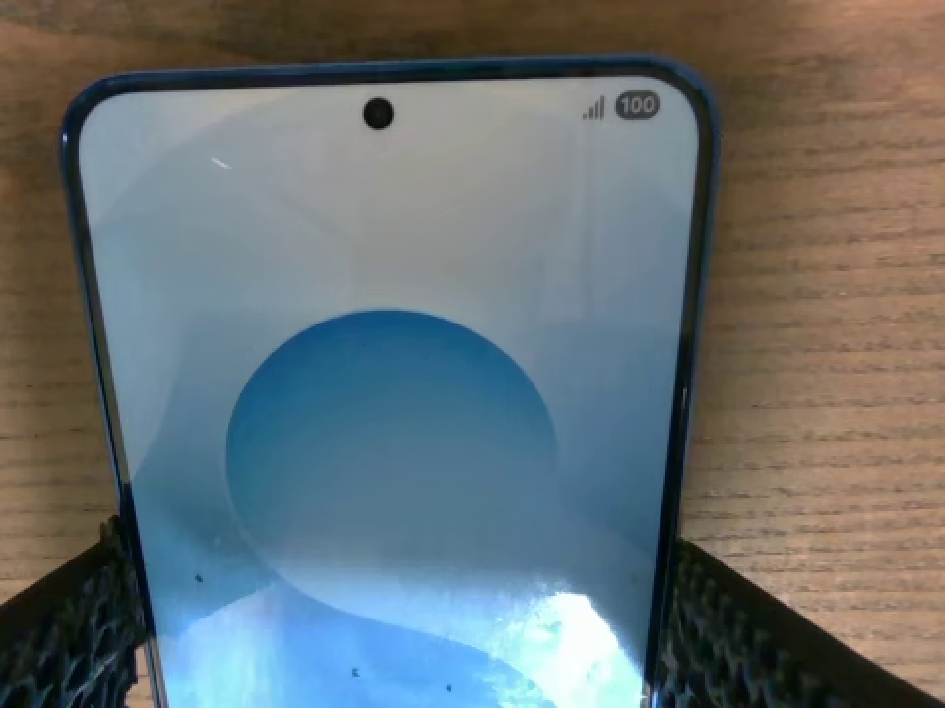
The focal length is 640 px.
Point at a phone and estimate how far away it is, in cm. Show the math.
Pixel: (390, 238)
Edges: (101, 382), (692, 382)
Apparent size = 692 - 101 = 591 px
Real size ~ 7.3 cm
Depth = focal length * real size / apparent size = 640 * 7.3 / 591 = 7.9 cm
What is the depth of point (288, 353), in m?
0.078
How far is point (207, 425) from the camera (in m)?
0.081
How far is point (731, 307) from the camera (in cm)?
8.5
